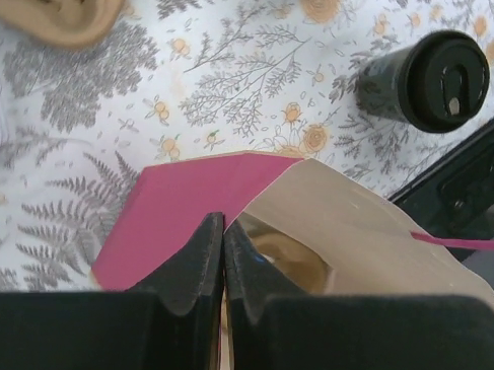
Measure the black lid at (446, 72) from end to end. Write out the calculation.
True size: about 8.7 cm
Opposite edges: (443, 132), (449, 31)
Size in the image = sqrt((449 - 443)^2 + (132 - 31)^2) = 101 px
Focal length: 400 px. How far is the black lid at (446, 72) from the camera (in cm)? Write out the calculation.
Depth = focal length * true size / size in the image = 400 * 8.7 / 101 = 34.5 cm
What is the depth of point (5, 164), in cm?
34.7
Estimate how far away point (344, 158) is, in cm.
44.2
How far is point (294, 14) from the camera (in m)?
0.40
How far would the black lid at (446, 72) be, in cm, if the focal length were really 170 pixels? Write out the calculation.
Depth = focal length * true size / size in the image = 170 * 8.7 / 101 = 14.6 cm
